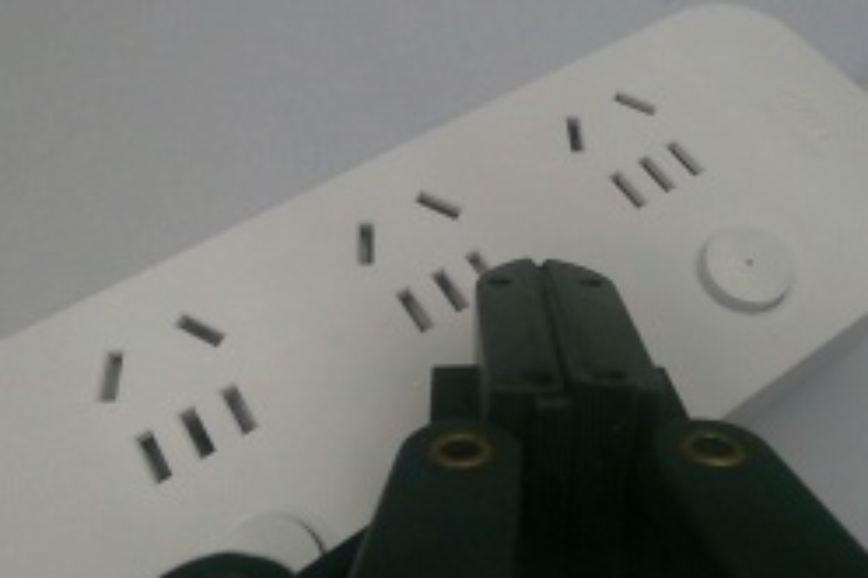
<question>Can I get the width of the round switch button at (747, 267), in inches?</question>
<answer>0.6 in</answer>
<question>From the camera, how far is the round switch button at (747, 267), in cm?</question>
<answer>12.1 cm</answer>
